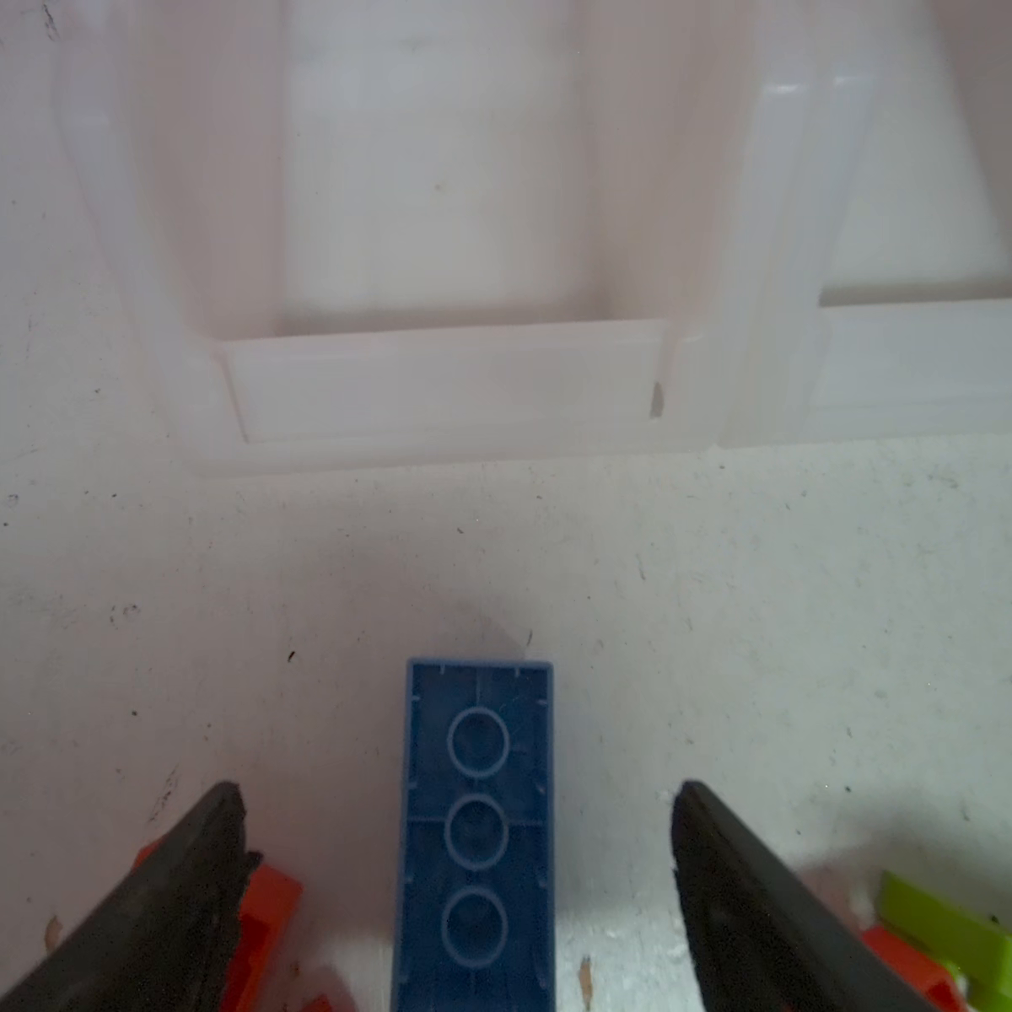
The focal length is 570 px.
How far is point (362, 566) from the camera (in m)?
0.150
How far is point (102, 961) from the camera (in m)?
0.061
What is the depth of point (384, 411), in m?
0.123
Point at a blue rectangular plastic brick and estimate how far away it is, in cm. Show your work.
Pixel: (477, 761)
Edge pixels: (401, 835), (551, 835)
Apparent size = 551 - 401 = 150 px
True size ≈ 3.2 cm
Depth = focal length × true size / apparent size = 570 × 3.2 / 150 = 12.2 cm
